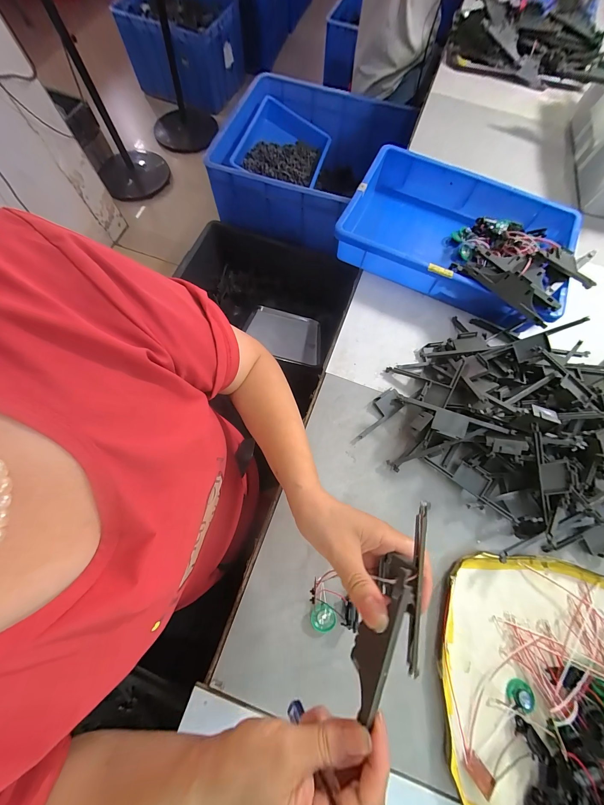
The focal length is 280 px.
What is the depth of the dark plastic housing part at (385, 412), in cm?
40.0
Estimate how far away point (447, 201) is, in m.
0.446
